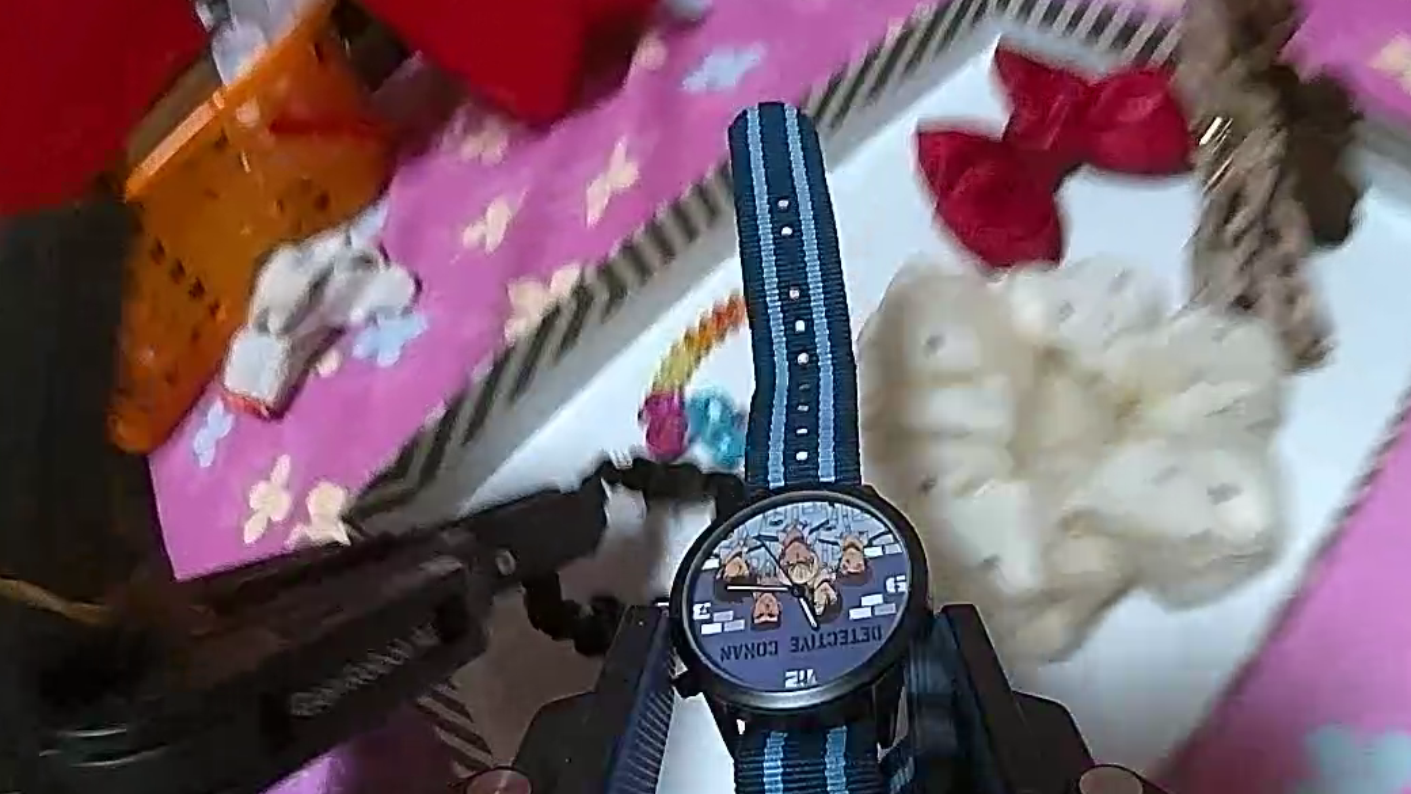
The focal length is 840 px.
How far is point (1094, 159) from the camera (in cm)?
26.8
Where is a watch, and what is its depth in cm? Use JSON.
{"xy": [803, 620], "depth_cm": 11.3}
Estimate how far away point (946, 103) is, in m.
0.32
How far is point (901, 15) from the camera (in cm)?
37.5
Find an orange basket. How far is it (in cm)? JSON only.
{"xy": [284, 149], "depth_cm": 37.8}
